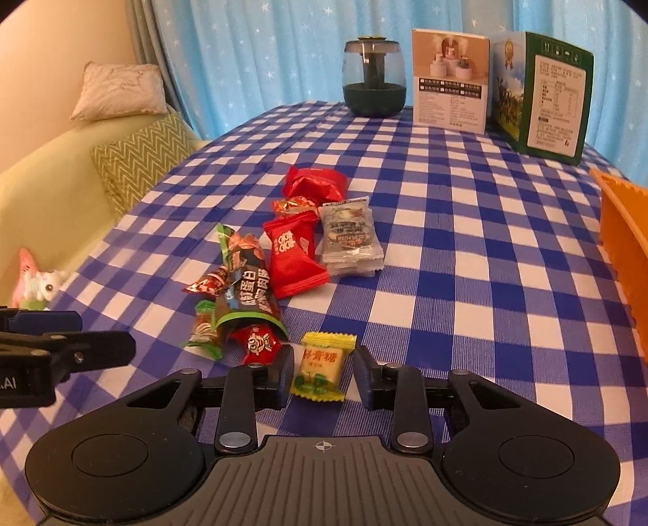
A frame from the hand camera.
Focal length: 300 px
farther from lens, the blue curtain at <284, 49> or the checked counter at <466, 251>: the blue curtain
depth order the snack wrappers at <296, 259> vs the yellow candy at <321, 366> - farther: the snack wrappers
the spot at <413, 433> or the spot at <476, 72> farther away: the spot at <476, 72>
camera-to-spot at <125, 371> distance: 18 cm
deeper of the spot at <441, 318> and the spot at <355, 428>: the spot at <441, 318>
